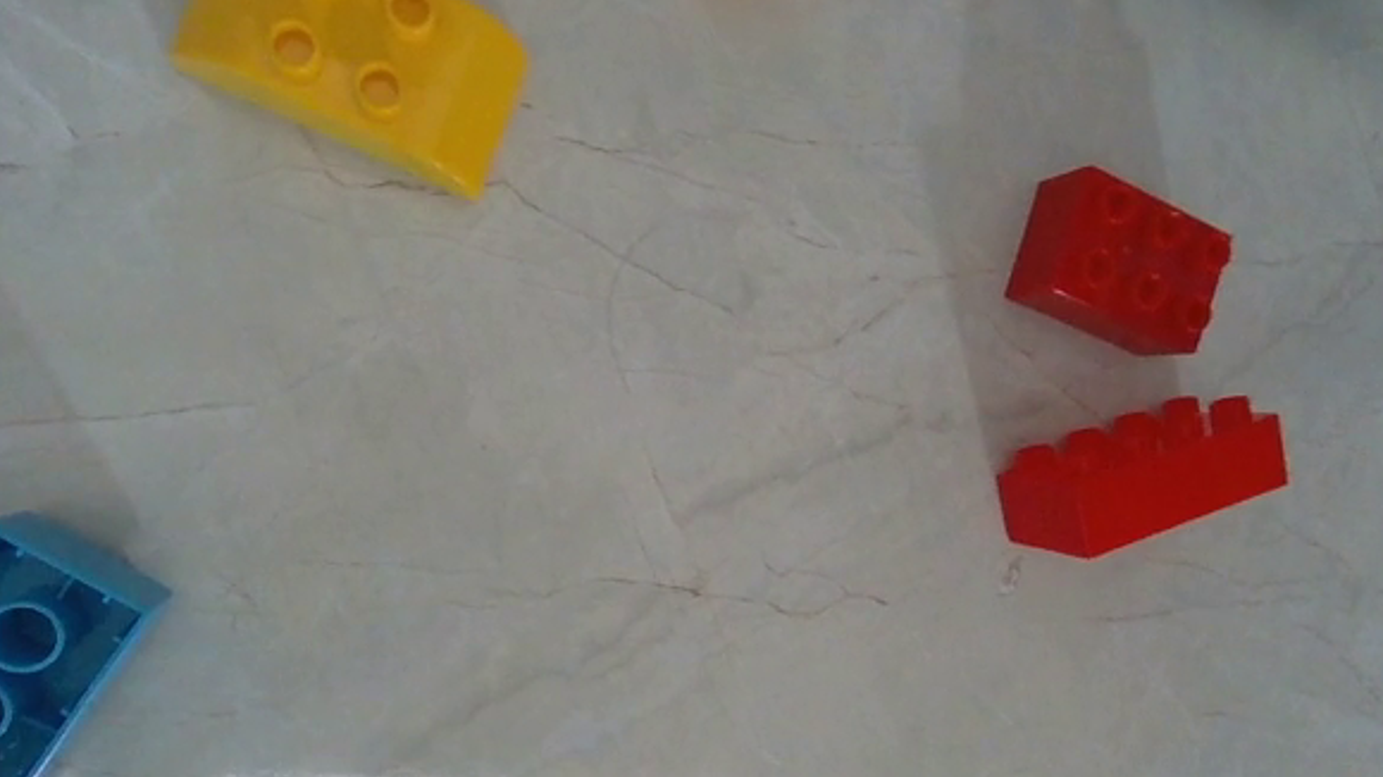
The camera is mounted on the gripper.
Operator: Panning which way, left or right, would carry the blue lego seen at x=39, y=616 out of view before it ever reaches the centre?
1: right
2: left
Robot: 1
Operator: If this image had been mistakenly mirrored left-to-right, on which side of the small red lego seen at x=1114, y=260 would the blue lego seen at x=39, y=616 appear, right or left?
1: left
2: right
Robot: 2
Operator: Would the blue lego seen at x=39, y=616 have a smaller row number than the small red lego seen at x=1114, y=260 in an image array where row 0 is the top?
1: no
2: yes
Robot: 1
